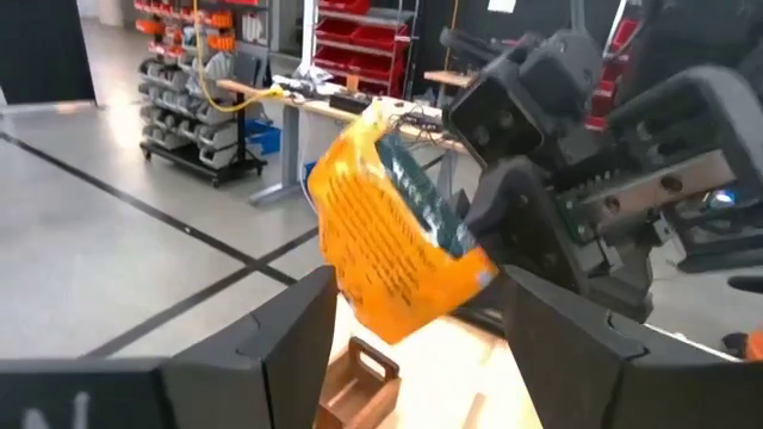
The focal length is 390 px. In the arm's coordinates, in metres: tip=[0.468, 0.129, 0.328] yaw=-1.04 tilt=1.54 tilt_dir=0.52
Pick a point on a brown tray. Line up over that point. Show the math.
Brown tray: at (361, 391)
Where the gripper would land: (420, 285)
Error right in the picture ≈ 0.010 m (measured parallel to the ground, though from here the point appears left of the landing spot)
Error up in the picture ≈ 0.249 m (measured parallel to the ground, though from here the point appears below the landing spot)
Picture right, in the arm's axes = (cos(yaw), sin(yaw)) = (cos(-1.04), sin(-1.04)) = (0.506, -0.862)
Picture up, in the arm's axes = (-sin(yaw), cos(yaw)) = (0.862, 0.506)
Move = error right × picture right + error up × picture up = 0.010 × (0.506, -0.862) + 0.249 × (0.862, 0.506) = (0.220, 0.117) m
Goal = tip + move = (0.468, 0.129) + (0.220, 0.117) = (0.688, 0.246) m
Length of the move = √(0.220² + 0.117²) = 0.249 m
Lined up to begin with (within 0.02 m)? 0.249 ≥ 0.02, so no
